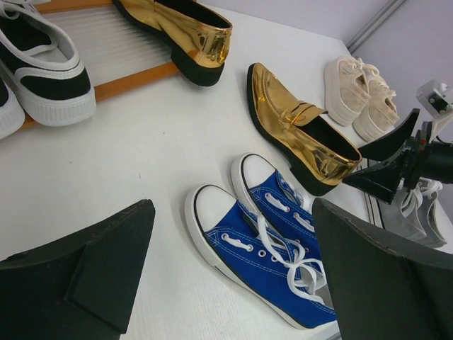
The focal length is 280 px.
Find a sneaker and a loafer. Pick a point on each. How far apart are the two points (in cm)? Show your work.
Sneaker: pixel (267, 263), depth ≈ 34.3 cm
Loafer: pixel (323, 157), depth ≈ 46.3 cm
Offset in the image plane ≈ 17.5 cm
Depth offset = 46.3 - 34.3 = 12.0 cm
Total distance = √(offset in the image plane² + depth offset²) = √(17.5² + 12.0²) = 21.2 cm
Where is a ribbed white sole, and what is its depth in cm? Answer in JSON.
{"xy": [340, 112], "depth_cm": 64.2}
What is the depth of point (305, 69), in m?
0.712
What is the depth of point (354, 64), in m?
0.691
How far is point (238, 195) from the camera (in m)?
0.420
